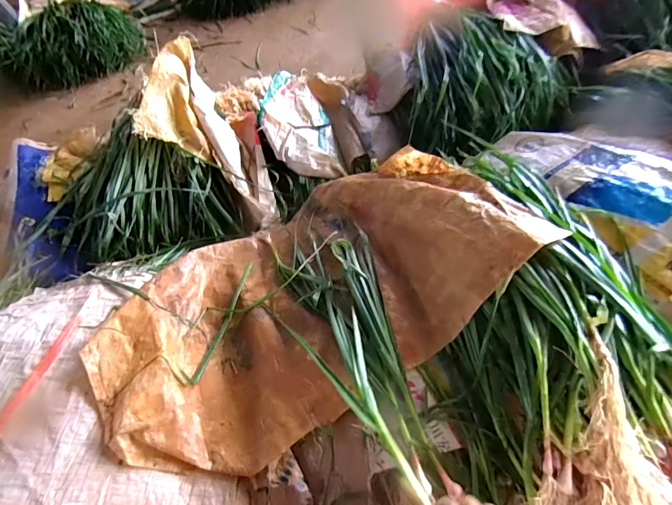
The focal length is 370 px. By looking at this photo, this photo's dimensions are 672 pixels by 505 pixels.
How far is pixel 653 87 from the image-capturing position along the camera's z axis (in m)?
0.829

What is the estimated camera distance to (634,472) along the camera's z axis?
0.430 metres

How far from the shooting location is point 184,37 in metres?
1.052

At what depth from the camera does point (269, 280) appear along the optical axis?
770 millimetres

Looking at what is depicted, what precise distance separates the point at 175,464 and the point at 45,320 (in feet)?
1.238

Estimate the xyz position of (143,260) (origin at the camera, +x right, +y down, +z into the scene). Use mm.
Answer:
(-467, 20, 900)

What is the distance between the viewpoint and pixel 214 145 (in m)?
1.027

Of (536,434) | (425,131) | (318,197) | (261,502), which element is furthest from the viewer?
(425,131)

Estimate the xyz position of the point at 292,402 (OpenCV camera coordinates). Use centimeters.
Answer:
(-6.8, 23.6, 58.2)

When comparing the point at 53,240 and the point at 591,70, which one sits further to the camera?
the point at 591,70

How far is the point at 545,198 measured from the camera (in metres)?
0.620

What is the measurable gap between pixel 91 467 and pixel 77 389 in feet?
0.416

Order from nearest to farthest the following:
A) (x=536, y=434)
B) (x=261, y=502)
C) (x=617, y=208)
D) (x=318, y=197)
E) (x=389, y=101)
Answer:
(x=536, y=434), (x=261, y=502), (x=617, y=208), (x=318, y=197), (x=389, y=101)

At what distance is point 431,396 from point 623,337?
10.77 inches

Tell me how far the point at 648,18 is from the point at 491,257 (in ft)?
3.209

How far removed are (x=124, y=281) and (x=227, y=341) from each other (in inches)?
10.25

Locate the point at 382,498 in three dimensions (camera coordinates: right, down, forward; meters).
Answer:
(0.064, 0.339, 0.511)

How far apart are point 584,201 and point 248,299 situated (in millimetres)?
673

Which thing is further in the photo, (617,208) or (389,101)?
(389,101)

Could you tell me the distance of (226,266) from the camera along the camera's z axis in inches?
32.99

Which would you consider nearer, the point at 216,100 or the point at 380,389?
the point at 380,389

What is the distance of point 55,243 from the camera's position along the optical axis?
919 millimetres

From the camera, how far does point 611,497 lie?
1.371 feet
